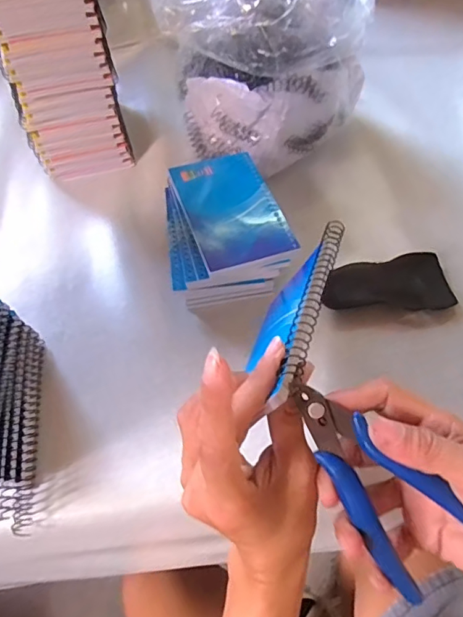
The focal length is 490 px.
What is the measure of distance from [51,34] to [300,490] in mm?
421

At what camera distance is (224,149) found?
51.1 cm

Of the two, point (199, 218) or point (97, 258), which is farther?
point (97, 258)

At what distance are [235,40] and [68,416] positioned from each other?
32.6cm

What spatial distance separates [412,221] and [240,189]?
185mm

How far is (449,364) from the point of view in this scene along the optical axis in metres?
0.414

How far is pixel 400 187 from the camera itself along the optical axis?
0.525 meters

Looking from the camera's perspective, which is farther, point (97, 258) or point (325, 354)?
point (97, 258)

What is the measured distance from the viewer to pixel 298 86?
18.15 inches

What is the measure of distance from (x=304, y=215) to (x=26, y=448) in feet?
1.103

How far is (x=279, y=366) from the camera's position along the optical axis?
9.90 inches

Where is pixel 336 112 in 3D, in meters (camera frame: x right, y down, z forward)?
(0.107, -0.200, 0.494)

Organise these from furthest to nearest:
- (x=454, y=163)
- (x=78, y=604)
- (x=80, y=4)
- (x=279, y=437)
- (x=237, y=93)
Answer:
(x=78, y=604) → (x=454, y=163) → (x=237, y=93) → (x=80, y=4) → (x=279, y=437)

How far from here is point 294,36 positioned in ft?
1.221

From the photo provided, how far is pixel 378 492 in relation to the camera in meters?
0.268

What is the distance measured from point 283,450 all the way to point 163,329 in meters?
0.214

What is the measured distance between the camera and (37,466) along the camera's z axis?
1.219ft

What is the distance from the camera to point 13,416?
14.12 inches

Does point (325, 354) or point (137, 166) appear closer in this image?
point (325, 354)

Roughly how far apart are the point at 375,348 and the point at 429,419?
0.177m

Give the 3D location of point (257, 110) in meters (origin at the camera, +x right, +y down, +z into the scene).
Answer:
(0.025, -0.190, 0.465)

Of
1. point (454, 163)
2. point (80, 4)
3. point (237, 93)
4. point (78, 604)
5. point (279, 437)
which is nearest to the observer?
point (279, 437)

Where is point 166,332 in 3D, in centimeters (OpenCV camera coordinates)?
(-5.8, 2.1, 44.1)
